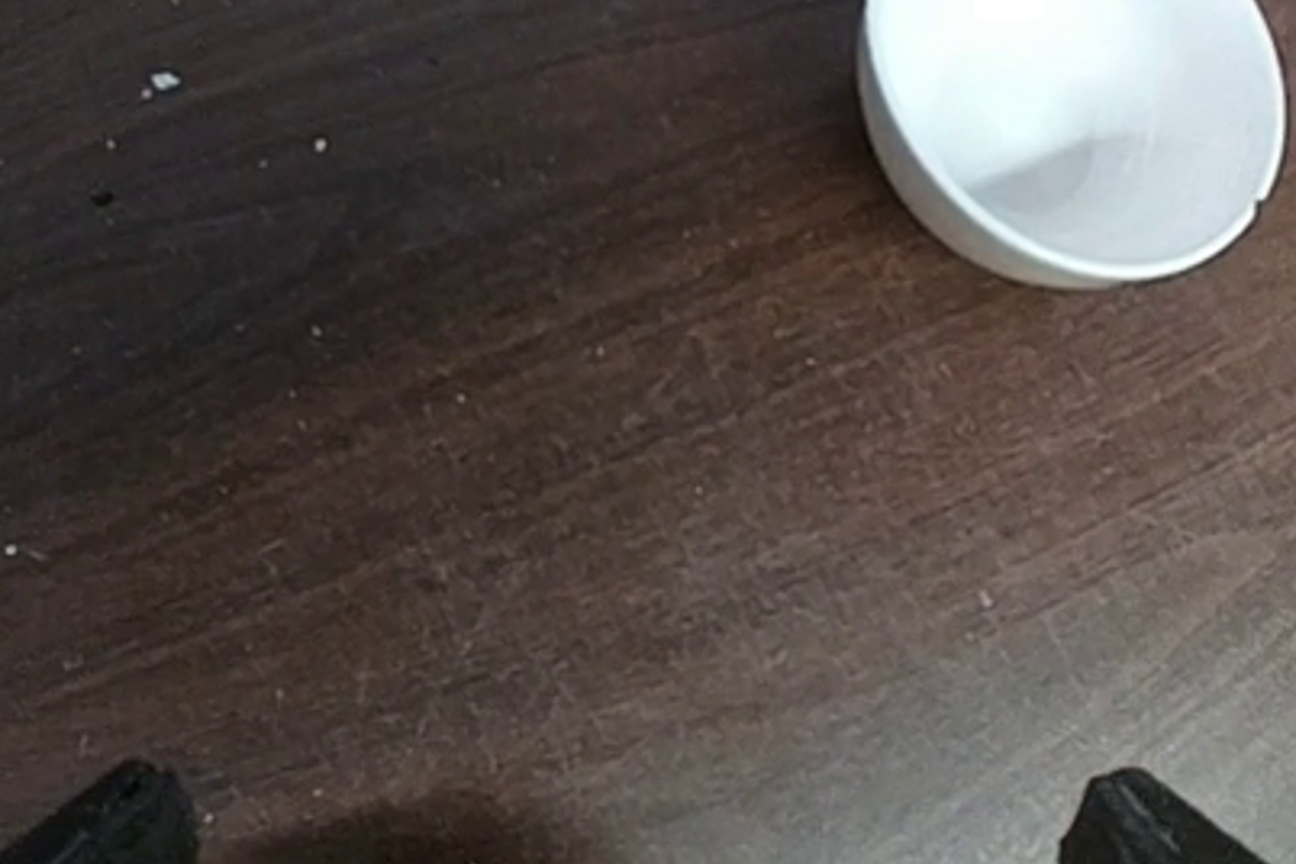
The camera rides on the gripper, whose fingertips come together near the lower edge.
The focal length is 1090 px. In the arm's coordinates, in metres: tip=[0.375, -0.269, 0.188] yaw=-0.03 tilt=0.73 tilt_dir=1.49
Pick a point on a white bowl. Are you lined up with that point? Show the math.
White bowl: pixel (1068, 66)
Going straight down, the gripper lands at: (600, 703)
Error right in the picture ≈ 0.134 m
Error up in the picture ≈ 0.173 m
Picture right, in the arm's axes = (cos(yaw), sin(yaw)) = (cos(-0.03), sin(-0.03)) = (1.000, -0.030)
Picture up, in the arm's axes = (-sin(yaw), cos(yaw)) = (0.030, 1.000)
Move = error right * picture right + error up * picture up = 0.134 * (1.000, -0.030) + 0.173 * (0.030, 1.000) = (0.139, 0.169) m
Target = tip + move = (0.375, -0.269) + (0.139, 0.169) = (0.514, -0.100) m
Distance to move = sqrt(0.139^2 + 0.169^2) = 0.219 m
Lined up (within 0.02 m)? 0.219 >= 0.02, so no
